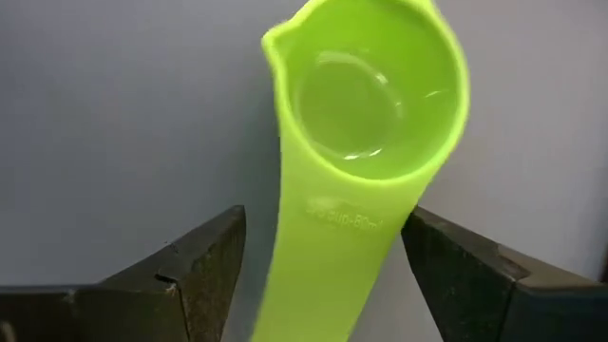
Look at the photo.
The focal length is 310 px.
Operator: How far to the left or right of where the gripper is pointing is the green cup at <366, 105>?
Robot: right 1.6 centimetres
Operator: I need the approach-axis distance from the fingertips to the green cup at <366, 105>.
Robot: 3.1 centimetres
